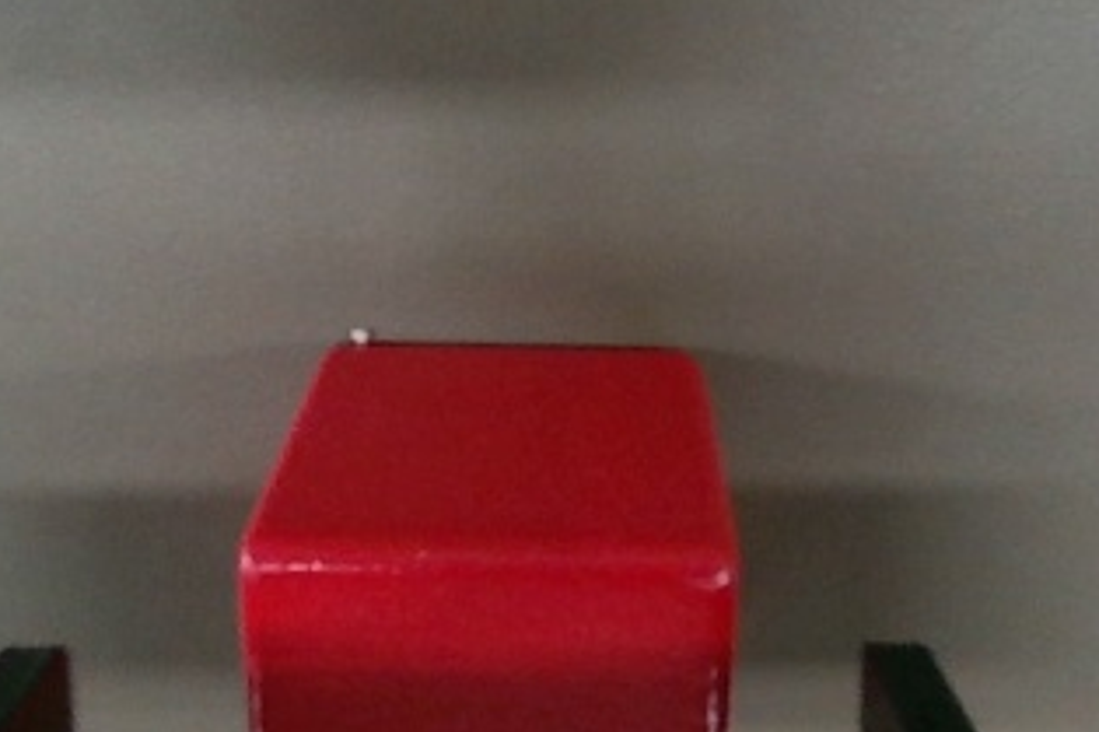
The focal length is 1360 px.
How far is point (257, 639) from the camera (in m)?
0.129
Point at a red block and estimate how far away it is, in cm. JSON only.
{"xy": [491, 544], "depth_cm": 13.0}
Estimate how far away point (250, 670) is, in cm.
13.0
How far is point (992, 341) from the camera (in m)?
0.173
